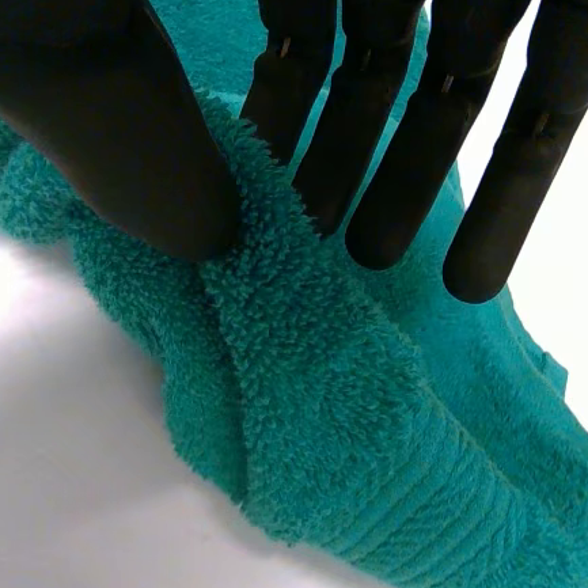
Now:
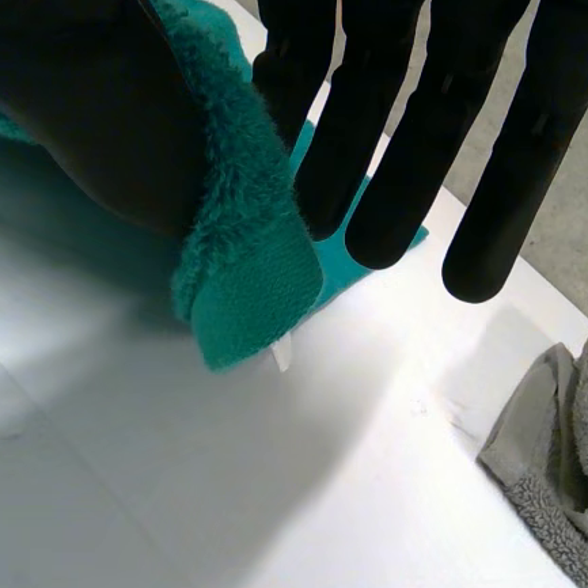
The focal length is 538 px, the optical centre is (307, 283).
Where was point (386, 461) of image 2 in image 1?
out of view
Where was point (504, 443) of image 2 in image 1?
out of view
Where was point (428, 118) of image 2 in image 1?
on the gripper
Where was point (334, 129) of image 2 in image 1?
moved
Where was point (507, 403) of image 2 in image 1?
out of view
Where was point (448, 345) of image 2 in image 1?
out of view
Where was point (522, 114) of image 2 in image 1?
on the gripper
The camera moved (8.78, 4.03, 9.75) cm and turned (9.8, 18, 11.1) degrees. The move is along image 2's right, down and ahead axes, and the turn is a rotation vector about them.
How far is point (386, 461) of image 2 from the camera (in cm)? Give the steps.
In image 1: out of view, so can't triangulate
Depth: about 21.1 cm
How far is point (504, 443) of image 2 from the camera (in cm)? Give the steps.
In image 1: out of view, so can't triangulate
Depth: about 24.3 cm
